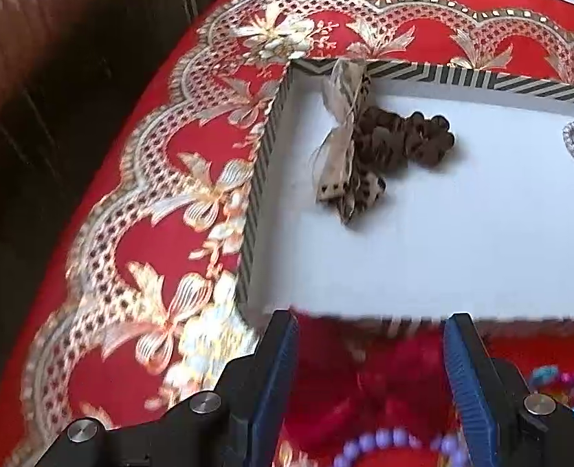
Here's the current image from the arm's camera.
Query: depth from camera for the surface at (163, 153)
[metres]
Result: 0.344 metres
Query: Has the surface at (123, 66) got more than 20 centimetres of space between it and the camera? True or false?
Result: true
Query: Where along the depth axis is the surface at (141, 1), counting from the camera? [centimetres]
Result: 52.4 centimetres
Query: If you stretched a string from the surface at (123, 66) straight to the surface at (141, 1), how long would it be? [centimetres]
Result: 10.2 centimetres
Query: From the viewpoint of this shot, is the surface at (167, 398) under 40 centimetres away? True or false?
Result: true
